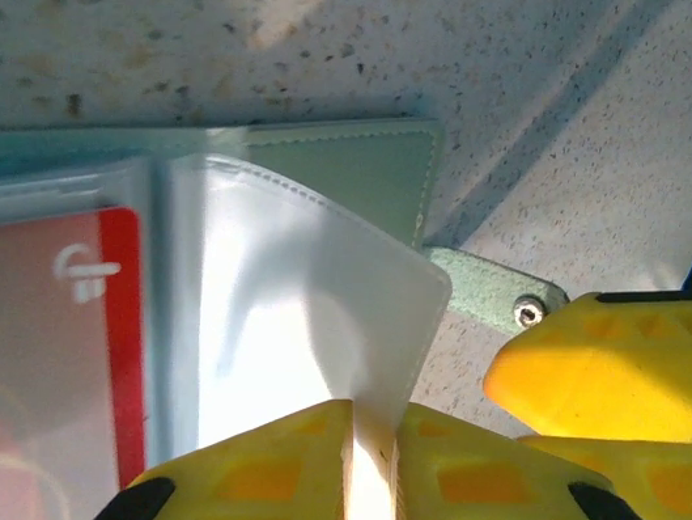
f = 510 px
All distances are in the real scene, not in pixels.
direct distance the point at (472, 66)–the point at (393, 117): 0.032 m
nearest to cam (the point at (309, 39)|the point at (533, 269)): the point at (309, 39)
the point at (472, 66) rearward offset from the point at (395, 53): 0.021 m
